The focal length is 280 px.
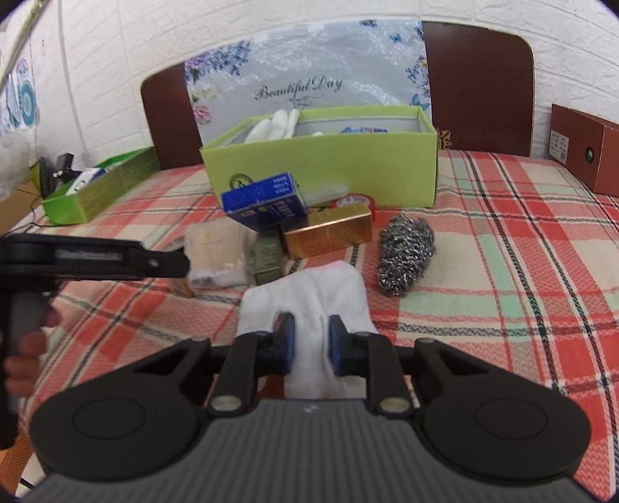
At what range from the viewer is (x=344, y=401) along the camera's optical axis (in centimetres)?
5.9

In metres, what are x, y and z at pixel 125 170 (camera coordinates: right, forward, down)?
(-0.425, 0.544, -0.185)

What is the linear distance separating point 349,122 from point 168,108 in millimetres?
443

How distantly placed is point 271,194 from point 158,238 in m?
0.23

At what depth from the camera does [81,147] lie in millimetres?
717

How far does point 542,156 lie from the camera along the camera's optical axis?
405 mm

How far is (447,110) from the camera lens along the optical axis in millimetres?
421

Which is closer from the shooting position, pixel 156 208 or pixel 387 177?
pixel 387 177

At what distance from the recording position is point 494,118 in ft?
1.31

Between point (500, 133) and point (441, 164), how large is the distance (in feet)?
0.56

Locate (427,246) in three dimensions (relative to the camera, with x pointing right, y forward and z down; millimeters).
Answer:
(91, 209, -3)

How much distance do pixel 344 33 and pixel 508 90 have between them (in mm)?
307

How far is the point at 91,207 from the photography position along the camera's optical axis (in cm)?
46.1

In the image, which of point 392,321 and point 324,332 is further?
point 392,321

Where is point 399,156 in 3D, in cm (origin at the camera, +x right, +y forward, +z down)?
(9.2, 27.4, -9.7)

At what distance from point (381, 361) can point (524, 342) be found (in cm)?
14.8

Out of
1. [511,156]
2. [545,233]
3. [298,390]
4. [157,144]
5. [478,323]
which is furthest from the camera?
[157,144]

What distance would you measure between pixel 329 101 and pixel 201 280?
403 millimetres

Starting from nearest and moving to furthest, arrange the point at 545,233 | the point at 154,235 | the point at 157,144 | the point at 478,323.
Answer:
1. the point at 478,323
2. the point at 545,233
3. the point at 154,235
4. the point at 157,144

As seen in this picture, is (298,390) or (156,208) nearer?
(298,390)

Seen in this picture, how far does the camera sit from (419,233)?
0.21m

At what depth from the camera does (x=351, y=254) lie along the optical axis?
0.847 feet

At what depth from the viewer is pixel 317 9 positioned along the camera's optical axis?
15.24 inches
